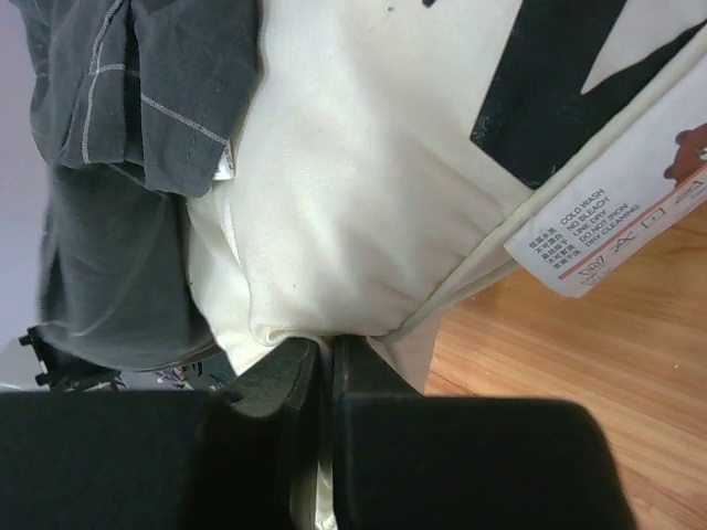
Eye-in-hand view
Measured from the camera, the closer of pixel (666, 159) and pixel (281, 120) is pixel (666, 159).
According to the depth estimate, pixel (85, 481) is 1.2 inches from the camera.
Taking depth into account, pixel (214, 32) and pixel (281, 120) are 1.2 inches apart.
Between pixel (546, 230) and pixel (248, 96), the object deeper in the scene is pixel (248, 96).
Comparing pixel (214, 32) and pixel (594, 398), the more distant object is pixel (594, 398).
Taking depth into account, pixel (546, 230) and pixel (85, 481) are 3.6 inches apart.
